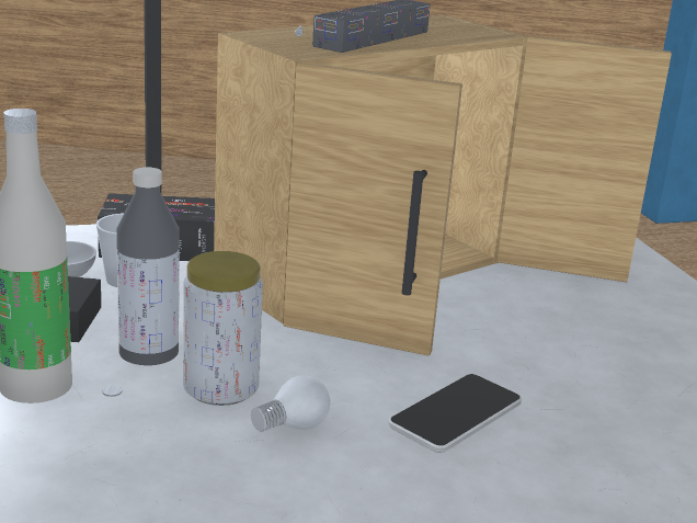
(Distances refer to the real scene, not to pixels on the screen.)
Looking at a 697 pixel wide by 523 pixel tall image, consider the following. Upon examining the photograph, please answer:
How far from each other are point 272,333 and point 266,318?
41mm

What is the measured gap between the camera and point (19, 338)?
104.4 centimetres

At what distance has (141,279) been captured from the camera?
3.677 feet

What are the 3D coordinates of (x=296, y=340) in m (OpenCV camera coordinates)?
(-0.063, 0.095, 1.244)

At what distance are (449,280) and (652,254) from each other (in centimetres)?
35.1

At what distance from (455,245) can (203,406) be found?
0.566 meters

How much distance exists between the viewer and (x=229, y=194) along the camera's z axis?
1.320 m

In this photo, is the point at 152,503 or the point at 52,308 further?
the point at 52,308

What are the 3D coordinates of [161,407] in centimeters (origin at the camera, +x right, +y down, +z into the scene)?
(-19.6, 15.3, 108.5)

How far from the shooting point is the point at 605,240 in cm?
145.3

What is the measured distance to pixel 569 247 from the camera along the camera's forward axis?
1.469 m

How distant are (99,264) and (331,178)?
404 millimetres

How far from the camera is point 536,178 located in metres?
1.442

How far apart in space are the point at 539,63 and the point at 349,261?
404 mm

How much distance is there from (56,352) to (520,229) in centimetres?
69.6

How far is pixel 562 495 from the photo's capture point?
993 millimetres

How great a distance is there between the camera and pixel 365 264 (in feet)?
3.958

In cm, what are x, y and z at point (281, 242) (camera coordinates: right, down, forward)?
(-8.1, -2.2, 124.7)

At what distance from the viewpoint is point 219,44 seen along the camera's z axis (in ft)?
4.159
